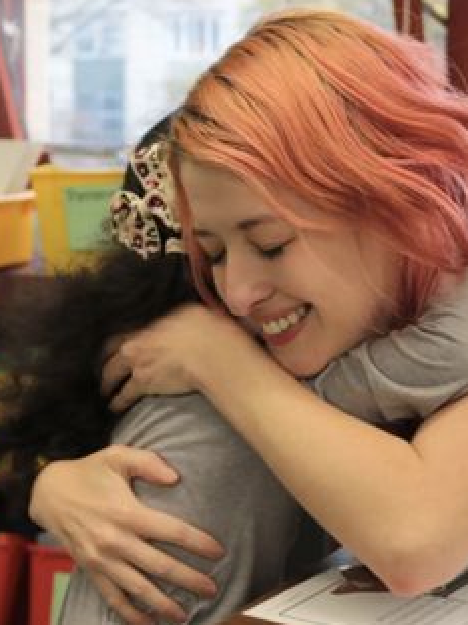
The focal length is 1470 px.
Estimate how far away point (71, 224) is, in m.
2.379
